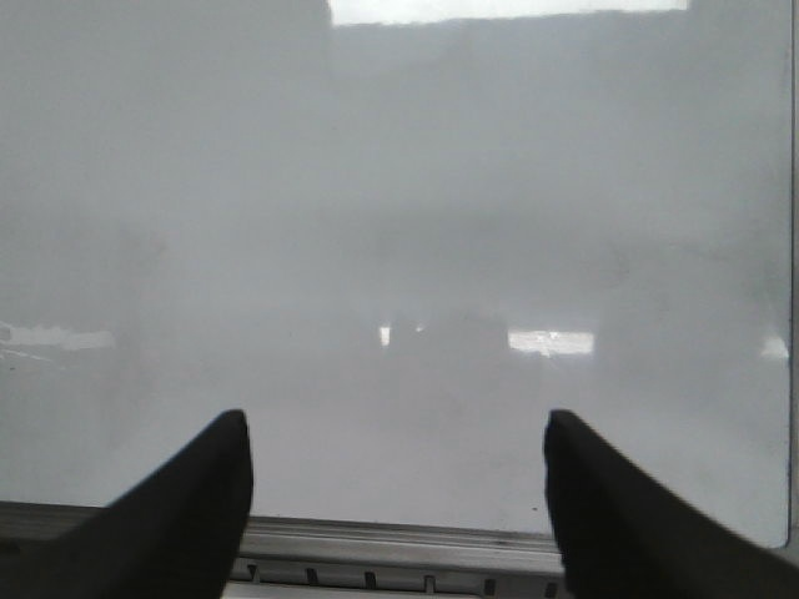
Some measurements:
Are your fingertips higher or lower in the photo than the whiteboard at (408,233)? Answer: Lower.
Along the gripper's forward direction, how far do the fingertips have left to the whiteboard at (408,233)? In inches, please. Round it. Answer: Roughly 8in.
